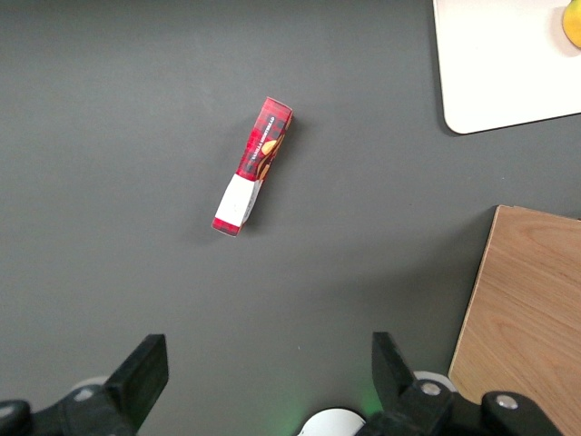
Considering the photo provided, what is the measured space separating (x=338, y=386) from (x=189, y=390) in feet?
0.979

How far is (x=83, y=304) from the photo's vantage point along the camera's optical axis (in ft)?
2.181

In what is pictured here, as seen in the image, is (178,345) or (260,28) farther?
(178,345)

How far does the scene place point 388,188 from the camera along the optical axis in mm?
629

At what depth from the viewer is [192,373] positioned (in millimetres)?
694

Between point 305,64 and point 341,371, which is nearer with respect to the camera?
point 305,64

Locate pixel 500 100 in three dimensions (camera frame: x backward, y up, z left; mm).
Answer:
(-599, 210, -356)

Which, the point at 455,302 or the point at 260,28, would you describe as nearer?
the point at 260,28

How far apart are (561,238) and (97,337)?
0.799 metres

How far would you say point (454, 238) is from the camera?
648 mm

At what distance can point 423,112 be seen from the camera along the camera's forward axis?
0.605 m

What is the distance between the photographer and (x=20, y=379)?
0.693m

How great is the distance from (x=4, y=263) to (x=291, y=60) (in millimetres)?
639

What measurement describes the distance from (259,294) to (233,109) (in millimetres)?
337

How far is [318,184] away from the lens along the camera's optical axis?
627 millimetres

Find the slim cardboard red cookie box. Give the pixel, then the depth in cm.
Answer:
[253,167], 54.3 cm

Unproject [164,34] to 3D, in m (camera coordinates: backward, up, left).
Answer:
(-0.578, 0.310, 0.212)

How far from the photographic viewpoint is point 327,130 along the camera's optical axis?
2.000ft
